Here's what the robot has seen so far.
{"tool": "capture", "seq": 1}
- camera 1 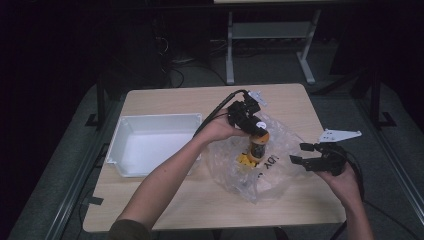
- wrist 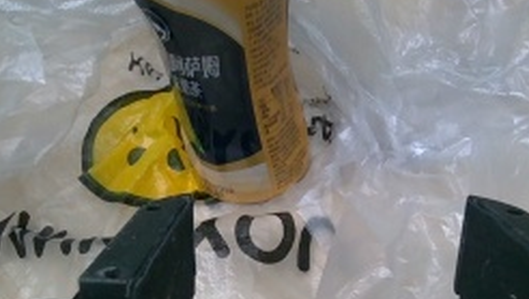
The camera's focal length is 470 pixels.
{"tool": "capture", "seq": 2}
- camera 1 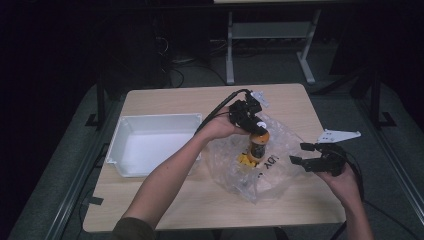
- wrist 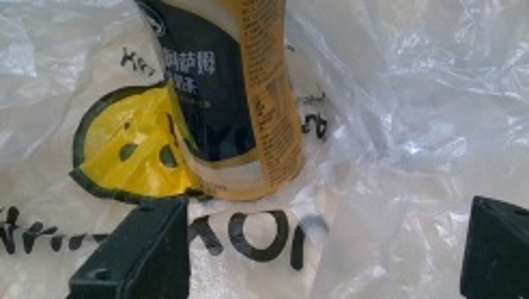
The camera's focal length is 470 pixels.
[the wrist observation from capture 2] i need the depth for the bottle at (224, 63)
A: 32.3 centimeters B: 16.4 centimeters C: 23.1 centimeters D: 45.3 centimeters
B

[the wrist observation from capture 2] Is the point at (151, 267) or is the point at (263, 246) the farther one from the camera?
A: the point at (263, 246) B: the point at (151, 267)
A

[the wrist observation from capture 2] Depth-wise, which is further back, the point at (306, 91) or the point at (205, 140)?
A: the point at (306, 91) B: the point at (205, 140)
A

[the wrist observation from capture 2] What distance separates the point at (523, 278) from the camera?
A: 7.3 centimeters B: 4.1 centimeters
A

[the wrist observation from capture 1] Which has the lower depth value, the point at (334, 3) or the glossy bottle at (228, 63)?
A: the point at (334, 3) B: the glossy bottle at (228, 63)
B

